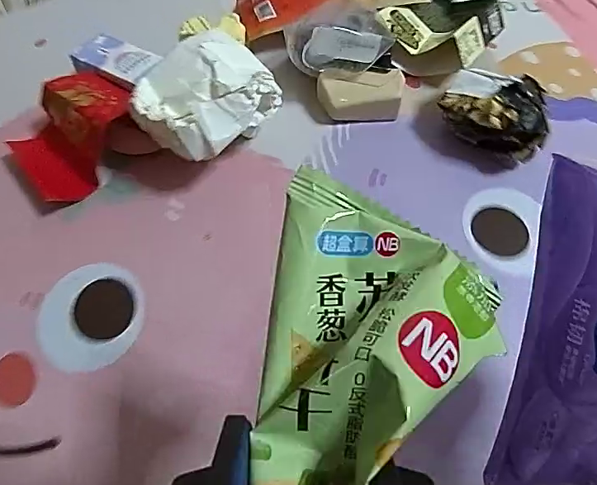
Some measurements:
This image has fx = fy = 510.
Please estimate how far the point at (532, 91) lies from the point at (13, 479). Measure in inches. Tell me briefly.
Roughly 15.6 inches.
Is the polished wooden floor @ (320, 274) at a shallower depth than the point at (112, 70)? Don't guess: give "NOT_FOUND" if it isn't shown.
NOT_FOUND
Of the two, the red box @ (82, 106) and the point at (330, 399), which one is farther back? Tell me briefly. Don't guess: give "NOT_FOUND" if it isn't shown.
the red box @ (82, 106)
Check whether the distance from the camera to the point at (595, 297) exceeds 2.9 inches.
yes
